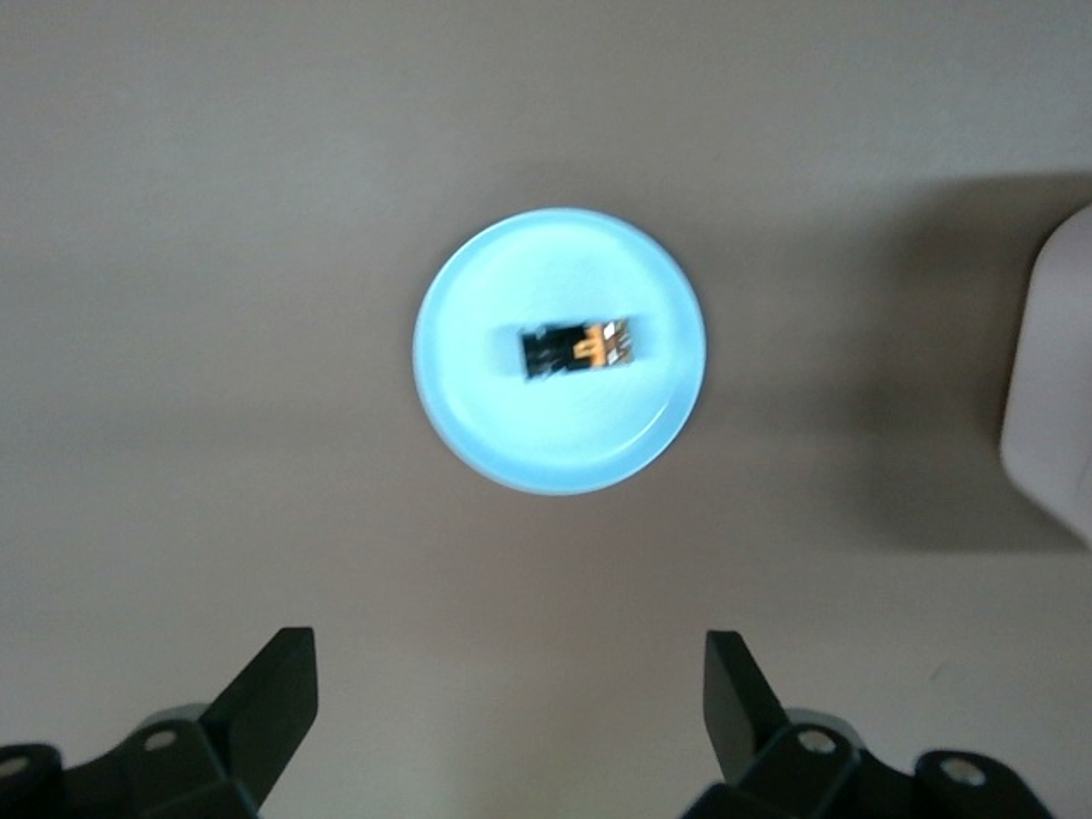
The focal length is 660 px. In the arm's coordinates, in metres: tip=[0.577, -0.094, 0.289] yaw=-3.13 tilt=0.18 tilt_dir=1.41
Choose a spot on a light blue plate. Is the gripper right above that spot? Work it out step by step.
Light blue plate: at (567, 434)
Where the gripper would land: (548, 394)
Error right in the image ~ 0.012 m
Error up in the image ~ -0.029 m
Image right, in the arm's axes = (cos(yaw), sin(yaw)) = (cos(-3.13), sin(-3.13)) = (-1.000, -0.012)
Image up, in the arm's axes = (-sin(yaw), cos(yaw)) = (0.012, -1.000)
Move = error right * image right + error up * image up = 0.012 * (-1.000, -0.012) + (-0.029) * (0.012, -1.000) = (-0.012, 0.029) m
New position = tip + move = (0.577, -0.094) + (-0.012, 0.029) = (0.565, -0.065) m
Distance to move = sqrt((-0.012)**2 + 0.029**2) = 0.031 m
Lined up (within 0.02 m)? 0.031 >= 0.02, so no
